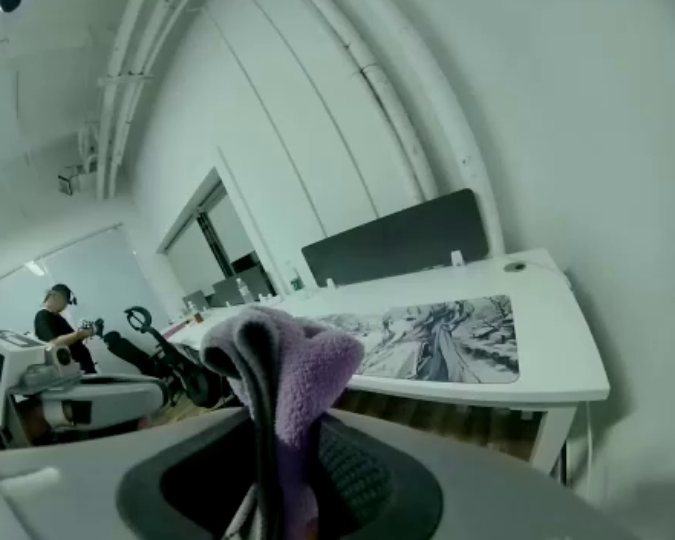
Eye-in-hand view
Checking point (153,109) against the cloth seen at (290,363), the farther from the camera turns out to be point (153,109).
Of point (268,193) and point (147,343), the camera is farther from point (147,343).
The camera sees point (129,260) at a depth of 8 ft.
